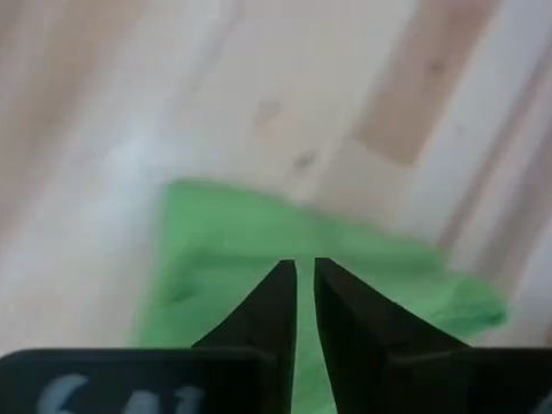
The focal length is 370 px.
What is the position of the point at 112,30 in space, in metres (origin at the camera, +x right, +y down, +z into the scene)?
(-0.089, -0.096, 0.199)

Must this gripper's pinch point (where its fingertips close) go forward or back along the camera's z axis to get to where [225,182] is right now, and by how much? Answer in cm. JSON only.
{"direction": "forward", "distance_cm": 9.4}

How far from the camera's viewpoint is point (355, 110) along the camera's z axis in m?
0.212

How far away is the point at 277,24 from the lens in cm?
20.8

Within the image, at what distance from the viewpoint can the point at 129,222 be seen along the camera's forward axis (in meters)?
0.198

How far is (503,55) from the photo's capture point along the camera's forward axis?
0.221 meters

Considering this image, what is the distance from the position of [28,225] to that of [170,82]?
0.108 meters

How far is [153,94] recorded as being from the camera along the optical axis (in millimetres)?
201

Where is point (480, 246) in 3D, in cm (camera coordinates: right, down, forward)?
(11.8, 2.3, 21.6)

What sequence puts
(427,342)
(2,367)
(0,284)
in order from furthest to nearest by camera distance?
1. (0,284)
2. (427,342)
3. (2,367)

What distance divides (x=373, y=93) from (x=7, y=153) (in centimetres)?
20.2

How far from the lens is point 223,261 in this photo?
20.0 cm

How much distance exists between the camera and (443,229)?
0.215 meters

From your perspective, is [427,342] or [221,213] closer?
[427,342]

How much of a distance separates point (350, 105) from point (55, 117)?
6.33 inches

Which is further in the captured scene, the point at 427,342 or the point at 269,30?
the point at 269,30

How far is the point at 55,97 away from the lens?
0.643 ft

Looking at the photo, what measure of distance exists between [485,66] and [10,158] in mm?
271

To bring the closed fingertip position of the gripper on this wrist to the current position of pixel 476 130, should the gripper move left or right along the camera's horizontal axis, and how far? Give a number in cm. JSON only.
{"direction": "right", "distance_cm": 10.9}

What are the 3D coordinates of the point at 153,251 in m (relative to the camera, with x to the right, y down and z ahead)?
(-0.066, 0.024, 0.199)

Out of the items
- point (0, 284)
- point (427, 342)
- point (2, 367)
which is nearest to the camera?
point (2, 367)

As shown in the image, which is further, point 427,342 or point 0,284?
point 0,284

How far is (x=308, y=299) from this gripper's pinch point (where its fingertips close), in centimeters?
9.9

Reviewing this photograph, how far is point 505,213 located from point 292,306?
19.4cm

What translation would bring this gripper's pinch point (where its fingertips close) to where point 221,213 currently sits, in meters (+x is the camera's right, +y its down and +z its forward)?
(-0.037, -0.017, 0.091)

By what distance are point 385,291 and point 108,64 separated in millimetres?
196

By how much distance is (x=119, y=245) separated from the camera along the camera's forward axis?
198 mm
